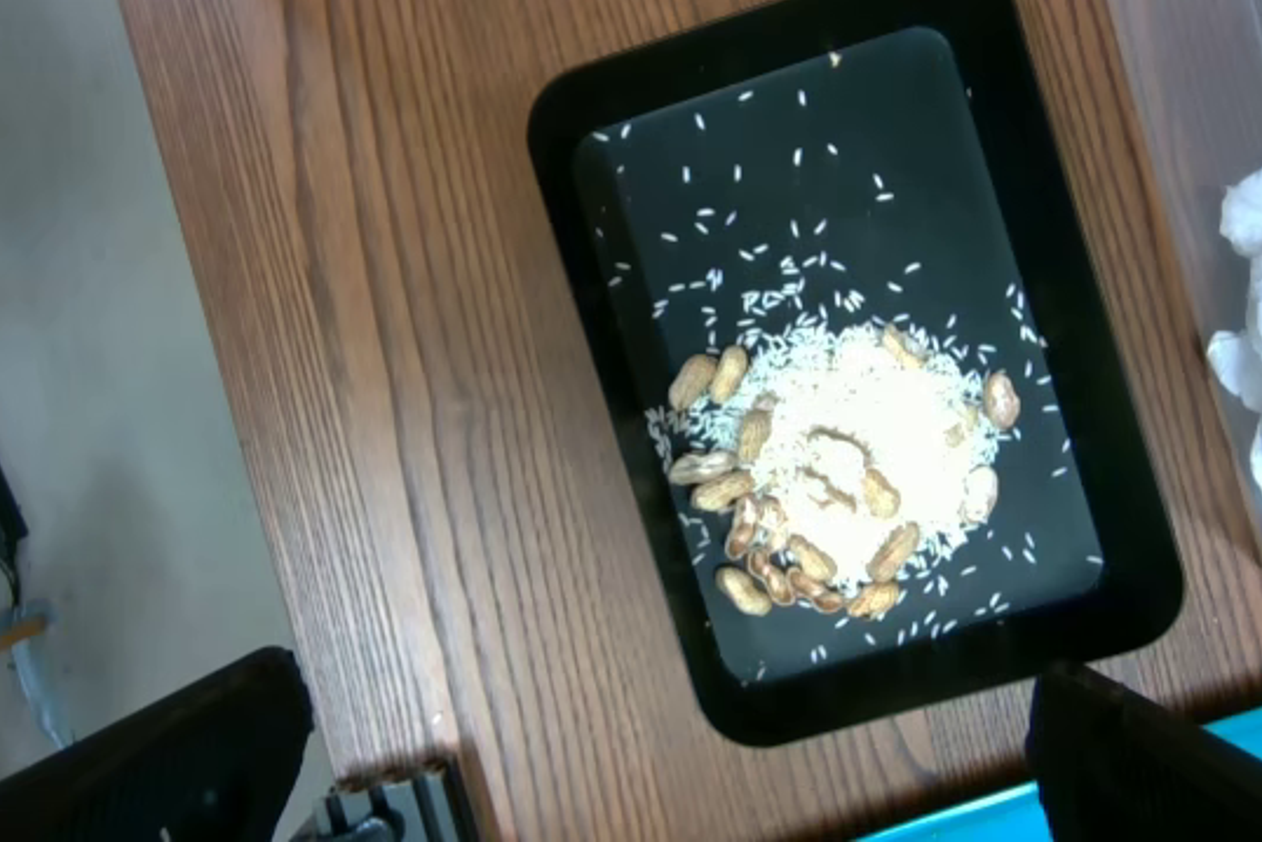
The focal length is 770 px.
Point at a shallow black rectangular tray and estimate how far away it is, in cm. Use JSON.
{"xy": [852, 688], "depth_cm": 32.0}
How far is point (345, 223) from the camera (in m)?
0.336
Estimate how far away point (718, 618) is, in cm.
33.1
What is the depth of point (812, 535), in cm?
31.6
